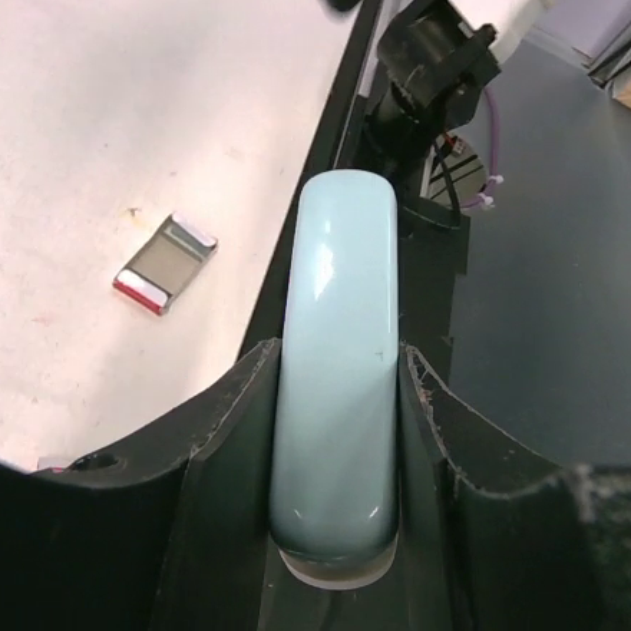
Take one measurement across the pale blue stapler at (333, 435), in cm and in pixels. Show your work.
True size: about 10.5 cm
Endpoints: (333, 171), (333, 590)
Size in the image = 590 - 171 = 419 px
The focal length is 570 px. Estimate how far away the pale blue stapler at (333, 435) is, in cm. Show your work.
Distance from the camera = focal length * true size / size in the image = 570 * 10.5 / 419 = 14.3 cm
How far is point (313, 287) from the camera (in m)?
0.14
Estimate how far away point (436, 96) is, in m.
0.42
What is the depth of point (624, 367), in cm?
52.9
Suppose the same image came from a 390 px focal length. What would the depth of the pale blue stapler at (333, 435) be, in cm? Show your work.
Distance from the camera = focal length * true size / size in the image = 390 * 10.5 / 419 = 9.8 cm
